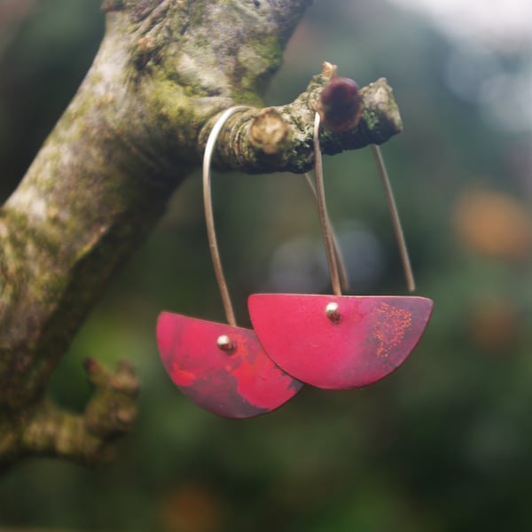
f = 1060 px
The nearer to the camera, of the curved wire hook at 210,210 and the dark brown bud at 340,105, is the dark brown bud.
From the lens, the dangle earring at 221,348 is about 163 millimeters away.
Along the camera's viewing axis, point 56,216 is 171 millimeters out.
